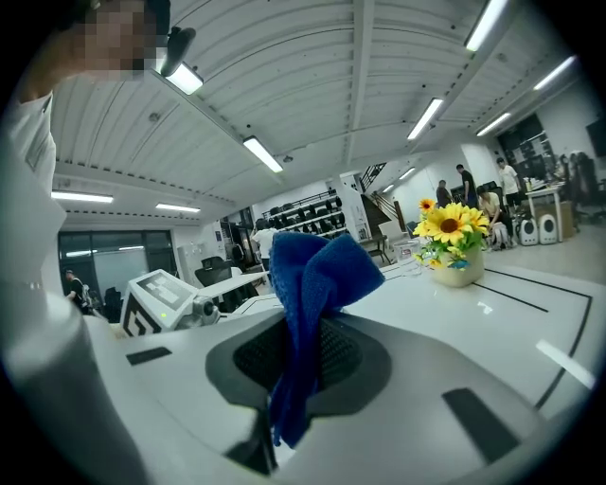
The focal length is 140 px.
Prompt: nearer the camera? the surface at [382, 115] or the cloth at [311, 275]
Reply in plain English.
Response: For the surface at [382, 115] versus the cloth at [311, 275], closer to the camera is the cloth at [311, 275].

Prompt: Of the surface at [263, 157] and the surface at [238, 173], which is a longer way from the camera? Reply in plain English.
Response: Between the surface at [263, 157] and the surface at [238, 173], the object deeper in the scene is the surface at [238, 173].

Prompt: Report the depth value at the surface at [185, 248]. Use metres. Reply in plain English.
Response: The surface at [185, 248] sits 3.52 meters from the camera.

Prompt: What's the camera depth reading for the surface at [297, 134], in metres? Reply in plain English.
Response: The depth of the surface at [297, 134] is 2.26 meters.

